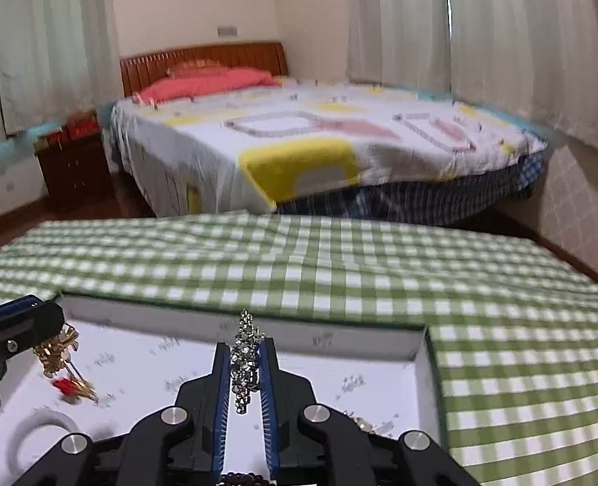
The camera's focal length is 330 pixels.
Q: Tell me how far into the scene the surface at <64, 213> sits, measured from the camera. (Unit: centimeters) Round it.
A: 171
Q: I'd like to know the distance between the surface at <227, 251> and the surface at <199, 275>. (Unit: centimeters) Round it.
A: 5
Q: How far back from the lens is the surface at <442, 258>, in centimeters? Round it.
A: 39
Q: Give me the depth of the surface at <252, 285>. (Unit: centimeters) Round it.
A: 30
Q: Depth estimate for the surface at <227, 251>, please. (Unit: centimeters) Round it.
A: 36
